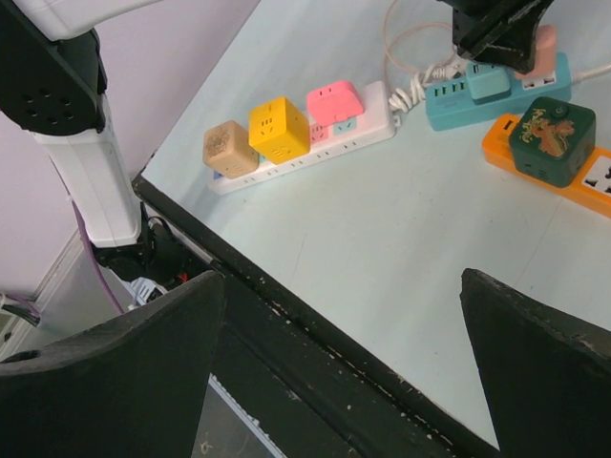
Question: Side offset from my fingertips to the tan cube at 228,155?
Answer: 155 millimetres to the left

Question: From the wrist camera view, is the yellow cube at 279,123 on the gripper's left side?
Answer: yes

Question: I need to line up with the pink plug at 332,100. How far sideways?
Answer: 13 millimetres to the left

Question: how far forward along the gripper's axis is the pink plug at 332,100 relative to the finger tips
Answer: 370 millimetres

